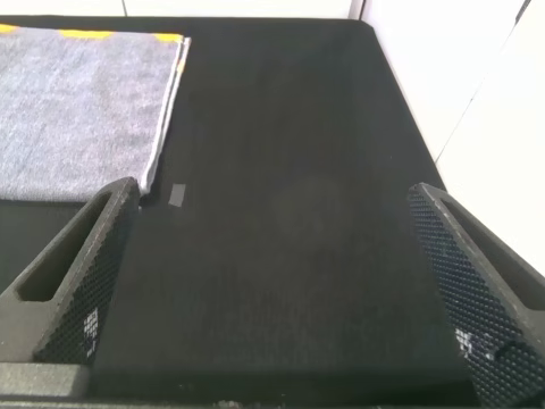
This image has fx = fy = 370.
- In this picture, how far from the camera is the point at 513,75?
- About 35.0 centimetres.
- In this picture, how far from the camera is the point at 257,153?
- About 44.0 centimetres.
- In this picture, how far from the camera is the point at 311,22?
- About 69.2 centimetres.
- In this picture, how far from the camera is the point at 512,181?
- About 35.8 centimetres.
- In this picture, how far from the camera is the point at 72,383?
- About 5.8 centimetres.
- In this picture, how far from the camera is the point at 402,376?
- About 28.9 centimetres.
